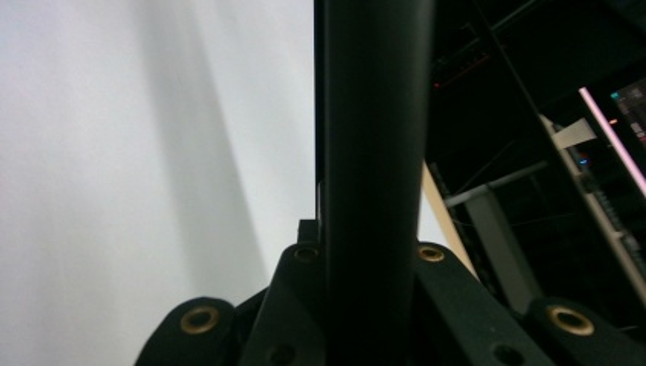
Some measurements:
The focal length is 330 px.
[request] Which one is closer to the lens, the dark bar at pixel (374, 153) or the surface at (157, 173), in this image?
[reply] The dark bar at pixel (374, 153).
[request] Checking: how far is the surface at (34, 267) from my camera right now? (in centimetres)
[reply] 13.7 centimetres.
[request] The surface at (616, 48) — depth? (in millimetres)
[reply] 1282 millimetres.
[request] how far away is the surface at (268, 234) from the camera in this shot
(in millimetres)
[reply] 229 millimetres.
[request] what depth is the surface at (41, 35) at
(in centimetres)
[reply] 18.0 centimetres.
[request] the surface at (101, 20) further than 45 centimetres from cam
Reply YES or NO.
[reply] NO.
